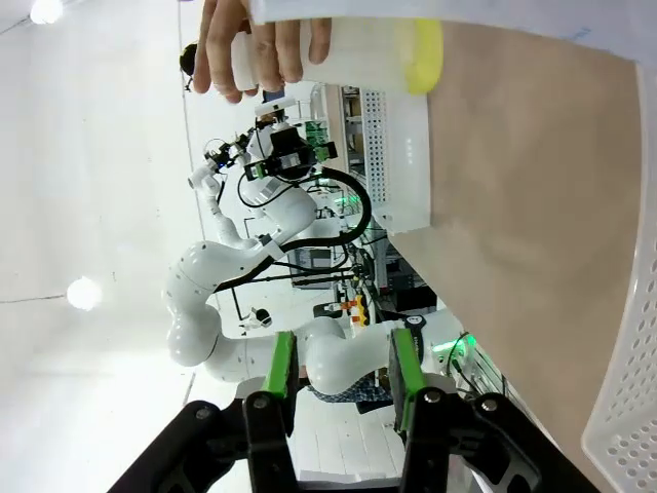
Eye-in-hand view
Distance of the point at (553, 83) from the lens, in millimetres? 277 mm
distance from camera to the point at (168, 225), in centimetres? 442.0 cm
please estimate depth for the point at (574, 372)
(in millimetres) 295 mm
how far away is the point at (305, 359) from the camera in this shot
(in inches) 33.5 in
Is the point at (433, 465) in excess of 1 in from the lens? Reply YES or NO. YES
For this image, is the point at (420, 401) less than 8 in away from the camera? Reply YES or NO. YES
